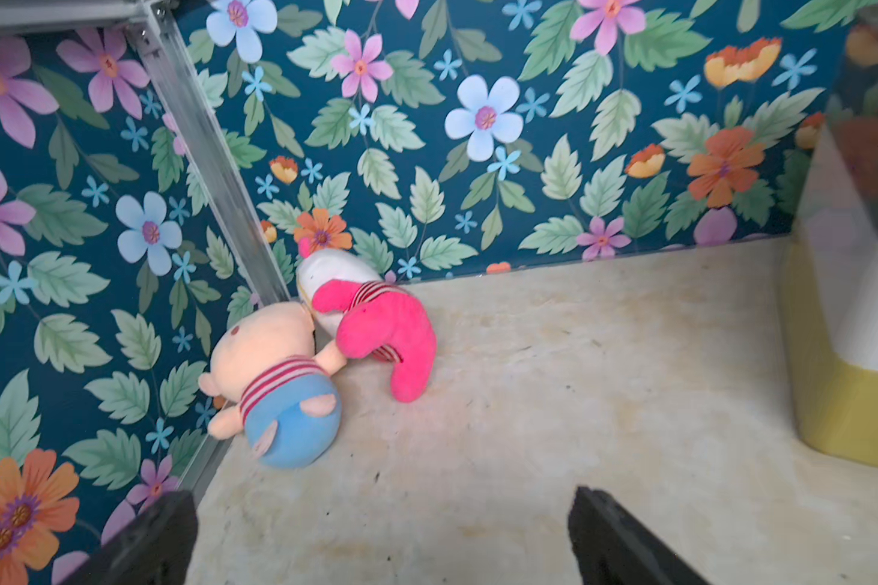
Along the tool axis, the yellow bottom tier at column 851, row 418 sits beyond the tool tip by 0.119 m.
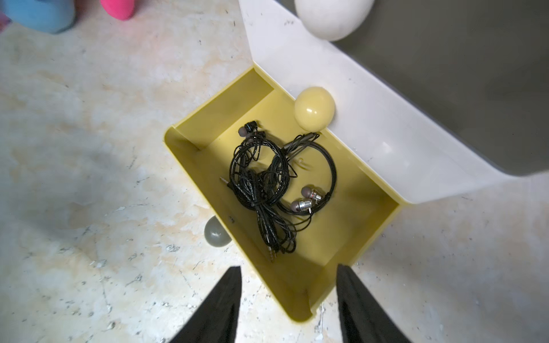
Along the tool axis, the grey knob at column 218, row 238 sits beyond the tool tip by 0.065 m.
